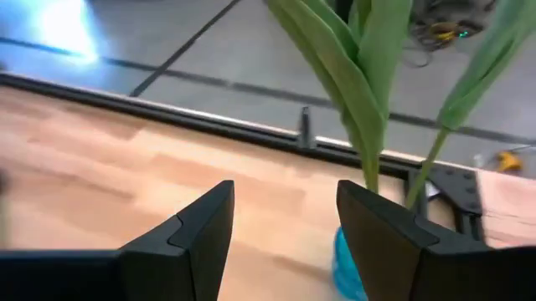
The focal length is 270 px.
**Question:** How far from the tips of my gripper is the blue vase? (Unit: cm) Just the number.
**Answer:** 19.2

